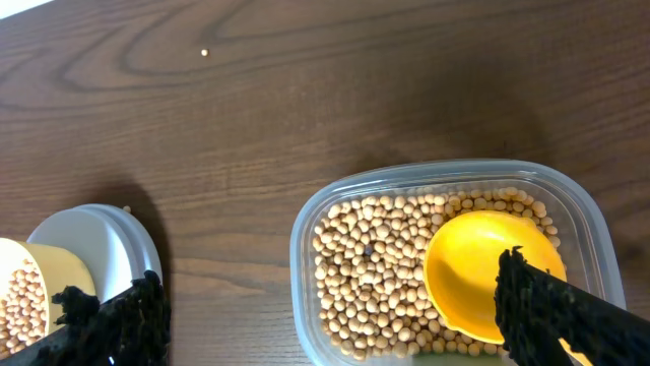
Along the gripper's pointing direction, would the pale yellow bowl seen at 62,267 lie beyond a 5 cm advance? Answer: Yes
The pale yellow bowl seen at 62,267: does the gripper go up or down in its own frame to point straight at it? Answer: It's down in the gripper's frame.
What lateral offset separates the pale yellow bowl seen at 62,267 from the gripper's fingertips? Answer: Around 19.6 cm to the left.
